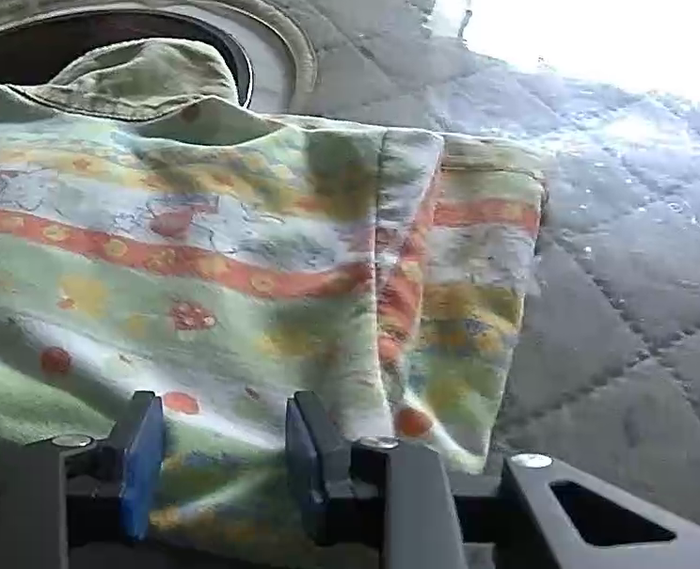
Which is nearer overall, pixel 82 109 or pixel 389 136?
pixel 389 136

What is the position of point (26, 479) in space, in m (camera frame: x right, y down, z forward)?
(-0.040, 0.025, 0.079)

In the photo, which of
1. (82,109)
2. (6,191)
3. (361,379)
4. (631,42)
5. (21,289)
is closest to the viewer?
(361,379)

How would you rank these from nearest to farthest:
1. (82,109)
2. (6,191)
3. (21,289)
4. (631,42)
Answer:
(21,289), (6,191), (82,109), (631,42)

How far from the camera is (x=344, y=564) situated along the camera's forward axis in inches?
5.78

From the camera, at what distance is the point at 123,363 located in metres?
0.18

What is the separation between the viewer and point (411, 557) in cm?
7.0

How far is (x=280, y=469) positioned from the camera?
14.8 cm

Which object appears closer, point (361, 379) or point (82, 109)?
point (361, 379)

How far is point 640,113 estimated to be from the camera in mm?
295

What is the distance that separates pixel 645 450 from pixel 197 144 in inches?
7.18

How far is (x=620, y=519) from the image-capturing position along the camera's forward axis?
77 millimetres

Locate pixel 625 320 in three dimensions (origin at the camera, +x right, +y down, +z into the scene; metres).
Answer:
(0.088, 0.012, 0.211)

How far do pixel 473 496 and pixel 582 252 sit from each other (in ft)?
0.52

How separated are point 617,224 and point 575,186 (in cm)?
2.4

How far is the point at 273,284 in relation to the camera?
0.672 ft

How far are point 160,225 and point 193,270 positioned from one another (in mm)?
24

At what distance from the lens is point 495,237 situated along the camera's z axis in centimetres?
22.1

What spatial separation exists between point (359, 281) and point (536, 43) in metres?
0.21

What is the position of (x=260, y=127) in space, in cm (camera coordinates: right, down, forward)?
(-3.3, -5.8, 25.6)

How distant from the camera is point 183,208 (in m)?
0.23

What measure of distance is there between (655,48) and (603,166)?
5.04 inches

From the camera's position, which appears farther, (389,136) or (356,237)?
(389,136)
